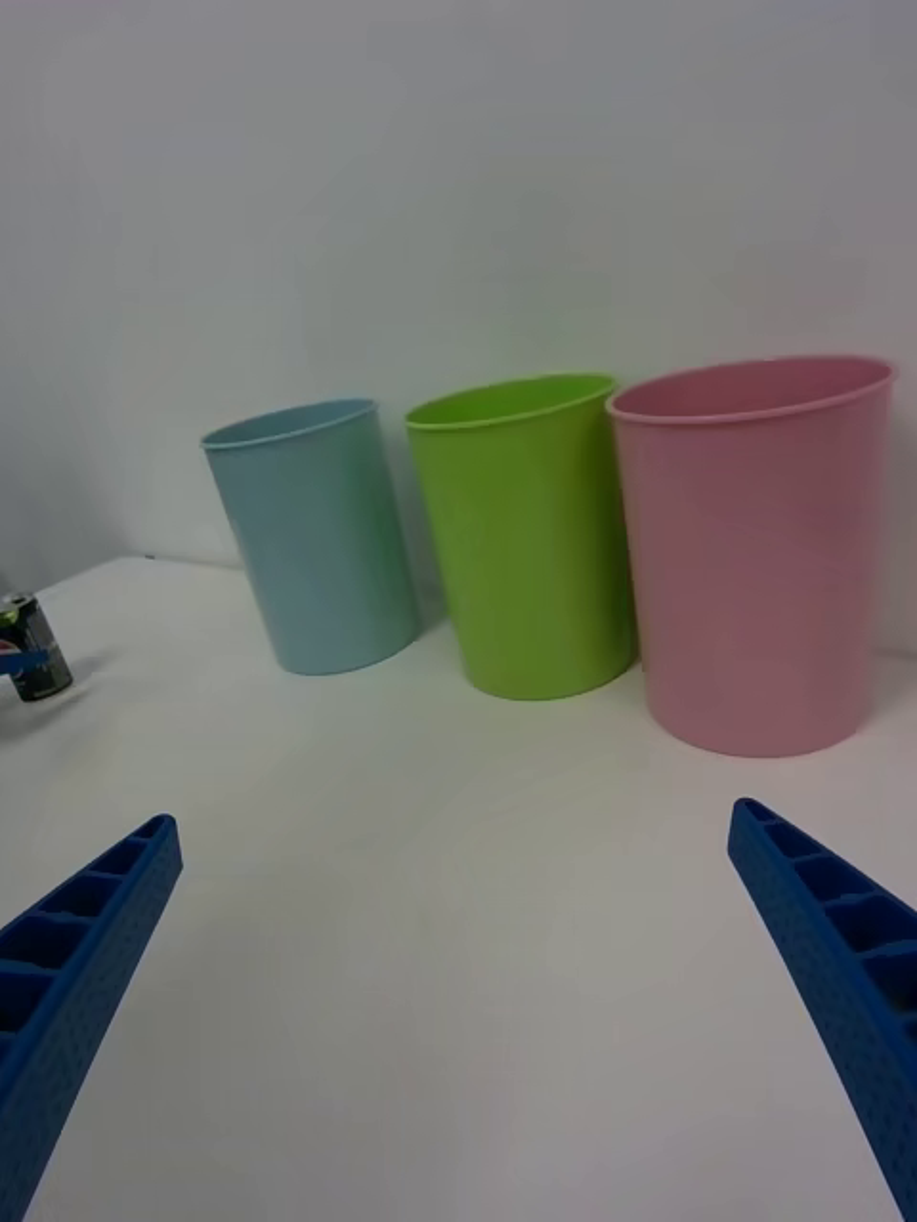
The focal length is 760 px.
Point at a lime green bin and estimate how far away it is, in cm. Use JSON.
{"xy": [526, 520], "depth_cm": 49.9}
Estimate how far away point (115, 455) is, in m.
1.020
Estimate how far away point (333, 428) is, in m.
0.584
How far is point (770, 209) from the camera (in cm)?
43.5
